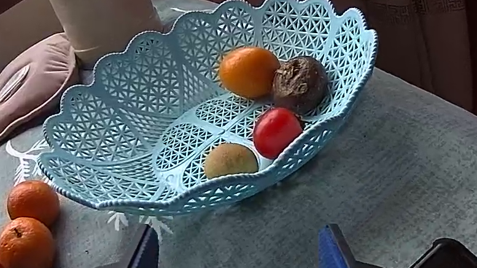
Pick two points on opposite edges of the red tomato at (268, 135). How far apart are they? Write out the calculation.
True span ≈ 2.9 cm
Edges: (256, 148), (292, 112)
Span in the image = √((292 - 256)² + (148 - 112)²) = 51 px
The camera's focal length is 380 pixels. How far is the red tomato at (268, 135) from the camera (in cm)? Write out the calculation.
Distance from the camera = focal length × true span / span in the image = 380 × 2.9 / 51 = 21.6 cm
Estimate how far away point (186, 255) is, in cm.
18.9
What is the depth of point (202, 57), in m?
0.313
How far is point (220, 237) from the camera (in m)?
0.192
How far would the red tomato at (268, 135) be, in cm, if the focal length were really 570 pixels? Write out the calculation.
Distance from the camera = focal length × true span / span in the image = 570 × 2.9 / 51 = 32.4 cm
